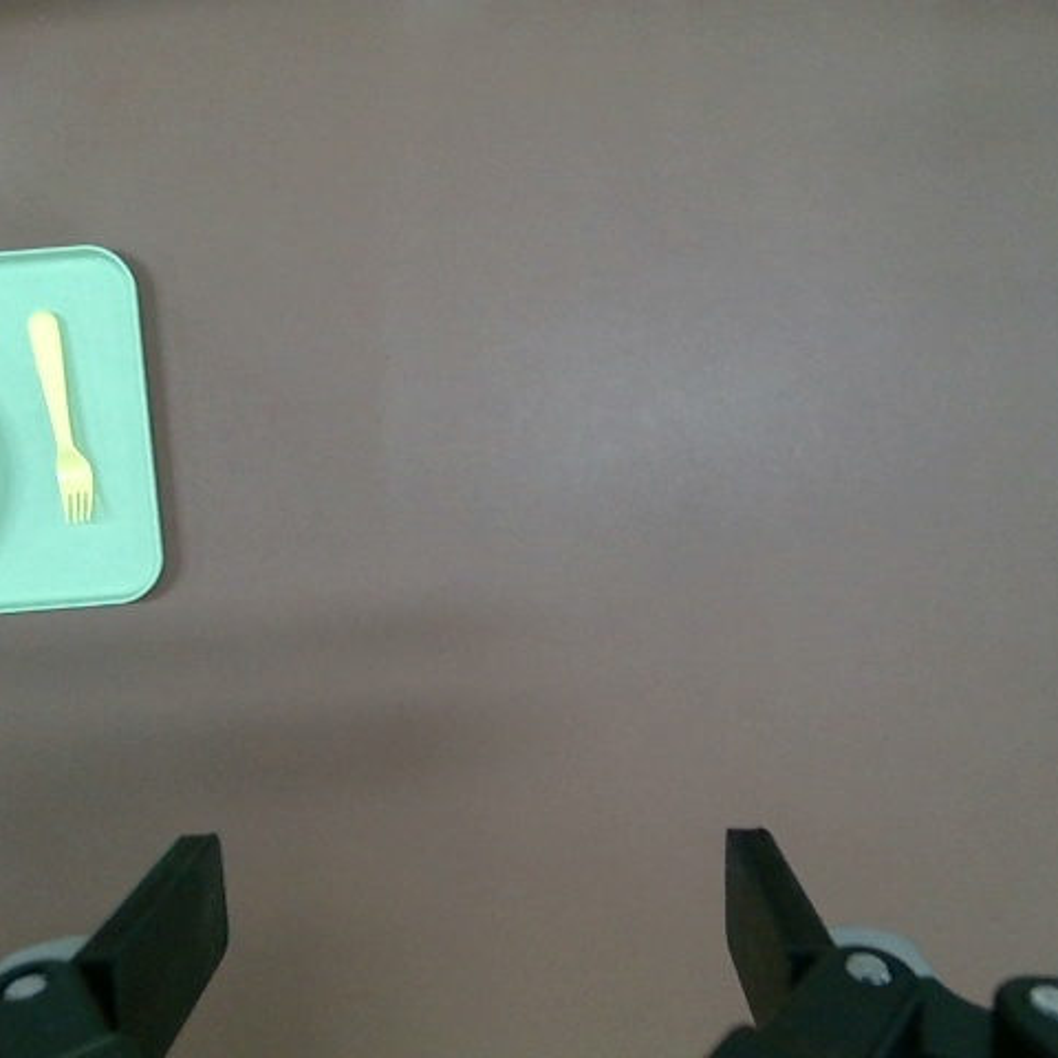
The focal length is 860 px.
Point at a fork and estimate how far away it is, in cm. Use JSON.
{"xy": [73, 468], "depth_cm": 63.4}
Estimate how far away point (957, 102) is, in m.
0.636
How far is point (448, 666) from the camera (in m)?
0.650
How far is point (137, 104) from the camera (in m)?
0.628
